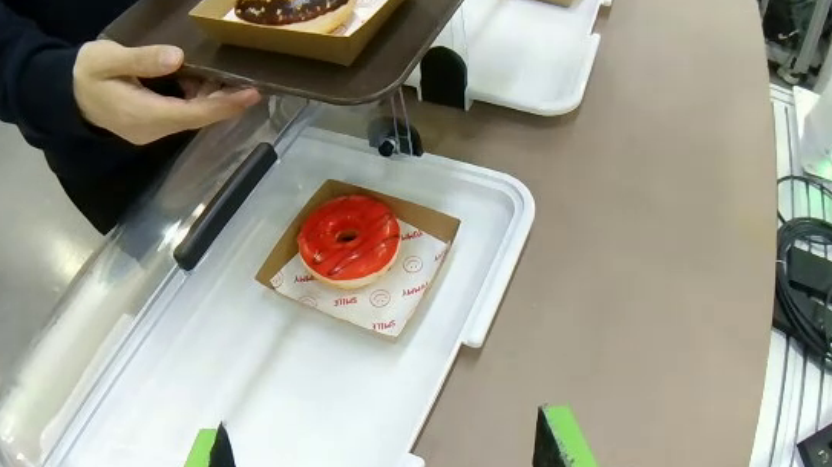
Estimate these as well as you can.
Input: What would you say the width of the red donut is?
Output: about 89 millimetres
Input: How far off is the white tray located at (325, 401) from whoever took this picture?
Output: about 439 millimetres
